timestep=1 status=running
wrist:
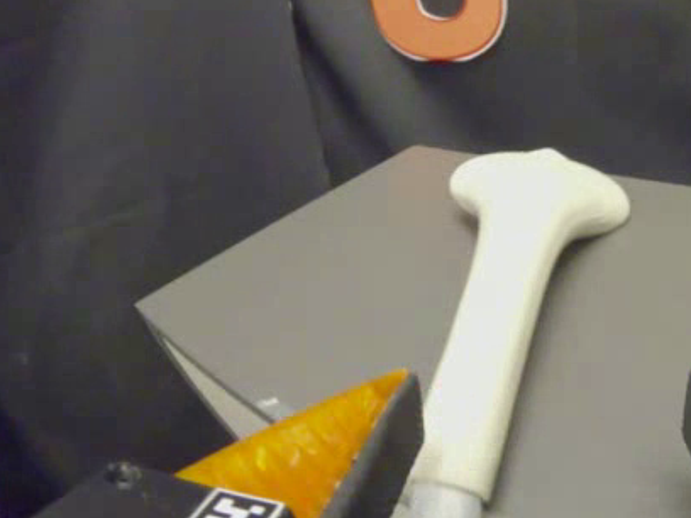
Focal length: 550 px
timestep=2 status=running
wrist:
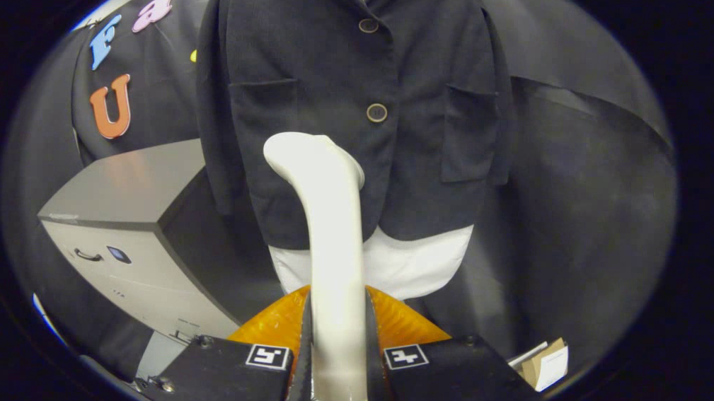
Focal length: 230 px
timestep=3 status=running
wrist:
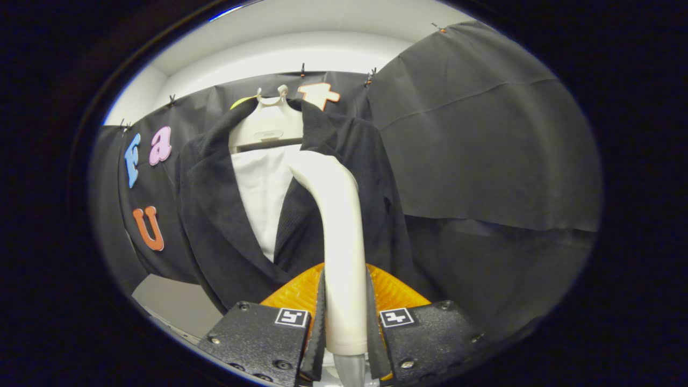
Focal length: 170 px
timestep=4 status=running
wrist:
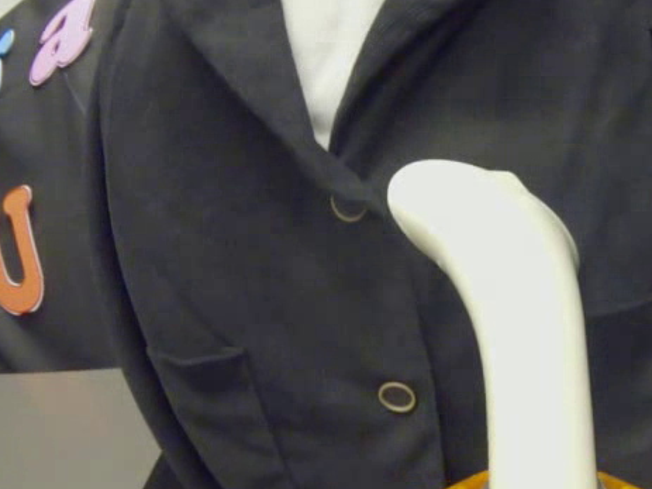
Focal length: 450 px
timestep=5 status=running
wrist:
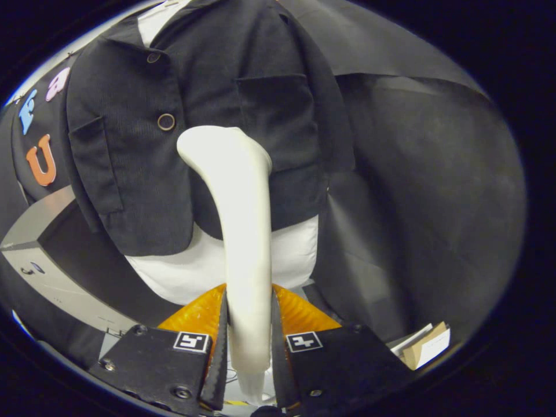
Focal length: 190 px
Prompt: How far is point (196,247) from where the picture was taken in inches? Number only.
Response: 9.4

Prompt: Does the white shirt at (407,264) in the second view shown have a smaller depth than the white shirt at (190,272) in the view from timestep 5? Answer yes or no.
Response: no

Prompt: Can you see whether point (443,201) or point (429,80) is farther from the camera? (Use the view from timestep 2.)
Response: point (443,201)

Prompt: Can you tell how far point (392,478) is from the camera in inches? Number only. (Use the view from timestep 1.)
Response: 5.2

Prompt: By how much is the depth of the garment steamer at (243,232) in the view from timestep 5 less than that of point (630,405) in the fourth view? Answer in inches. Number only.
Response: 3.6

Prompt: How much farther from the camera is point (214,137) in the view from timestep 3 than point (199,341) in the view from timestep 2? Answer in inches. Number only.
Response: 5.2

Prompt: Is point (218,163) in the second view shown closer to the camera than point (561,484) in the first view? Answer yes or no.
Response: no

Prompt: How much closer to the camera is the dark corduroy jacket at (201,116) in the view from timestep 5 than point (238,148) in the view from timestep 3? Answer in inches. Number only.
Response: 2.3

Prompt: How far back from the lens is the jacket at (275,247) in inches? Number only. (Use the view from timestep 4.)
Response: 9.9

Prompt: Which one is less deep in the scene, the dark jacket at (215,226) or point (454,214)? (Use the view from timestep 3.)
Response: dark jacket at (215,226)

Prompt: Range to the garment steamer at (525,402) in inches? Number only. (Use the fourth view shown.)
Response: 4.1

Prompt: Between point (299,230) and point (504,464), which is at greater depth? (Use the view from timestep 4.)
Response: point (299,230)

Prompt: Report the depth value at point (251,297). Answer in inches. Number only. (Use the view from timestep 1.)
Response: 14.7

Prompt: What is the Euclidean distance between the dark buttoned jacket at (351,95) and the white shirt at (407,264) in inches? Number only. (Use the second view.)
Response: 11.1

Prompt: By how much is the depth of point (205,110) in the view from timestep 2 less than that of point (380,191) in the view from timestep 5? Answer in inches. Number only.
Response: 9.8

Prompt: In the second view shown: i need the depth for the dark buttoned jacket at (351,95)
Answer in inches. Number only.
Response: 8.5

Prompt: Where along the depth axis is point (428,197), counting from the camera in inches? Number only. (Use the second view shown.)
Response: 11.3

